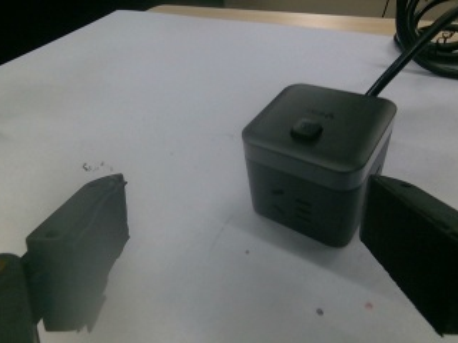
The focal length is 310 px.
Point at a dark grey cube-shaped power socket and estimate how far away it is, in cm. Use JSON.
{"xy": [315, 137], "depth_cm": 14.0}
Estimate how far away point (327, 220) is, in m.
0.15
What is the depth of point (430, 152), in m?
0.20
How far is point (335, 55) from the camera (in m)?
0.31
